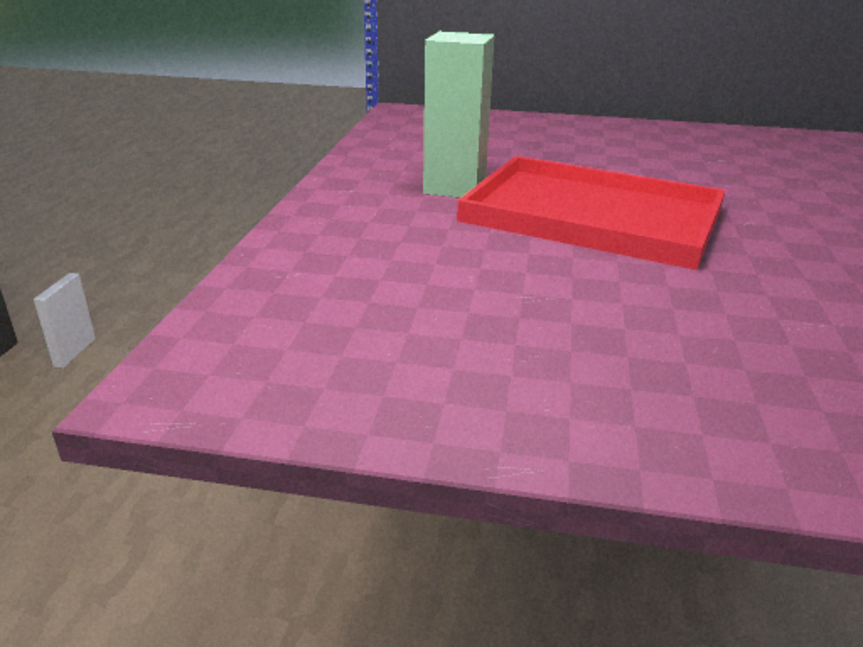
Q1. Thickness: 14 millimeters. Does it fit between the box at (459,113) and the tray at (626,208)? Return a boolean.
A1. false

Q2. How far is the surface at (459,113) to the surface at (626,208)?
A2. 223 millimeters

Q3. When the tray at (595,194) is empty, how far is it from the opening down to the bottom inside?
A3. 18 millimeters

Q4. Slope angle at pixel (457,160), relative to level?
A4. 90 degrees

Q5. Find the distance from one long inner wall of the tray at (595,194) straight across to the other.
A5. 171 millimeters

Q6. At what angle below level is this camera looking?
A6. 31 degrees

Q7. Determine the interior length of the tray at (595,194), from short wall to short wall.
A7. 249 millimeters

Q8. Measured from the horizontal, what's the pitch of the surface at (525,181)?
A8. 1 degree

